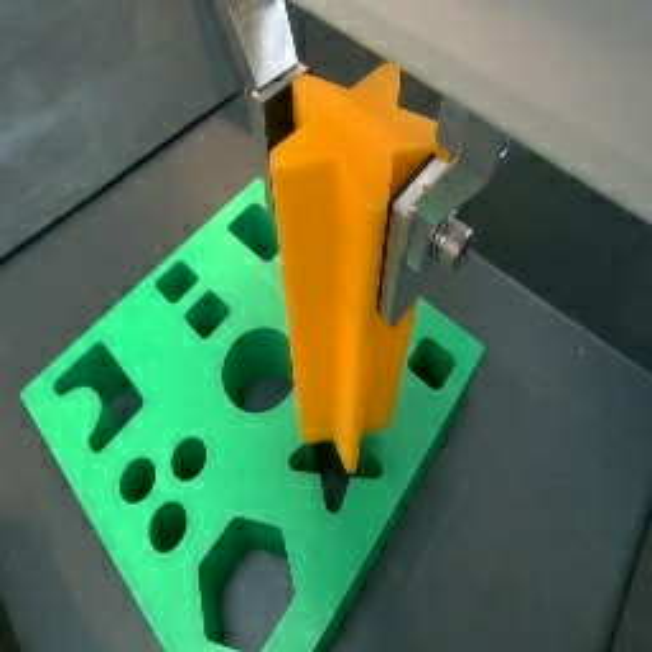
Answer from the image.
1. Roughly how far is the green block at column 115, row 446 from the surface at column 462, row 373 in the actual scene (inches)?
9.0 inches
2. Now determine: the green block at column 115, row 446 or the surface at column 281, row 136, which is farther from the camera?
The green block at column 115, row 446
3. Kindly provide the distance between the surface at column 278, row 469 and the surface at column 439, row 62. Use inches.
7.9 inches
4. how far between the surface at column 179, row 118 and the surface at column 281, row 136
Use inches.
16.1 inches
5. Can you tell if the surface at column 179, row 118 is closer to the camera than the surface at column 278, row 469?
No
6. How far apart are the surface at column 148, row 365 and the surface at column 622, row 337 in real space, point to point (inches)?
14.5 inches
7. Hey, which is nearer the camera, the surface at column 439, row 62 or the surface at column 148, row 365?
The surface at column 439, row 62
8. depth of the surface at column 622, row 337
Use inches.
12.6 inches
